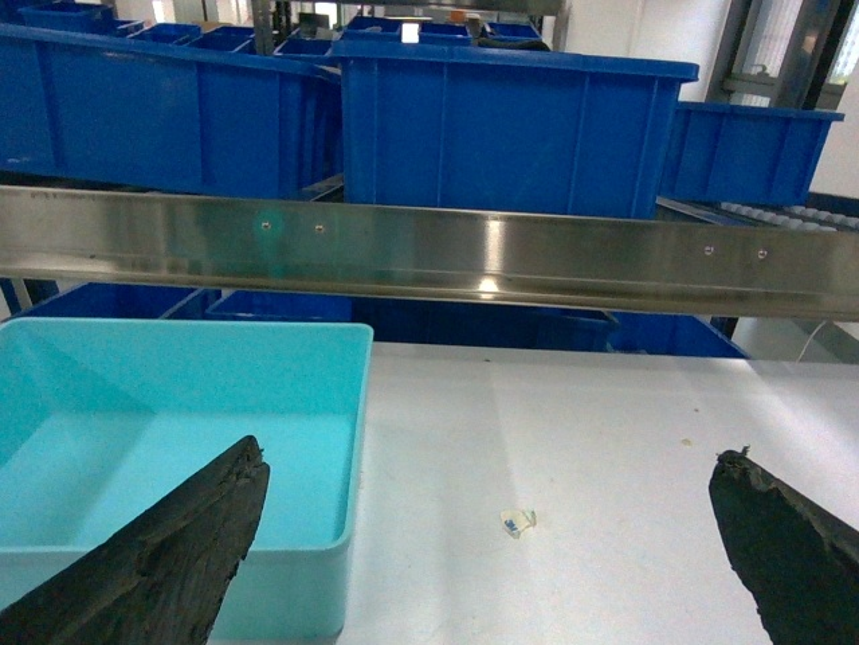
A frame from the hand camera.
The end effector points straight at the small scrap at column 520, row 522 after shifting 5.3 centimeters to the right and 27.6 centimeters down.
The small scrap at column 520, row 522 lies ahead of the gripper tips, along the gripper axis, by 22.0 centimeters.
